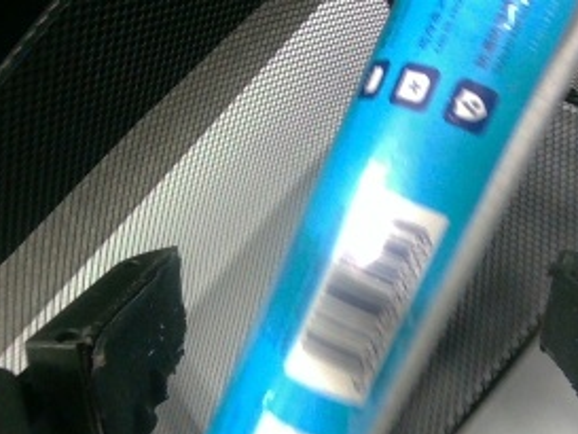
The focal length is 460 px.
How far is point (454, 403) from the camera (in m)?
0.207
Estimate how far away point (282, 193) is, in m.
0.284
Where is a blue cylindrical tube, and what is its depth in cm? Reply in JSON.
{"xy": [475, 58], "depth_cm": 12.1}
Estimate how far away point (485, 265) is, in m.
0.220
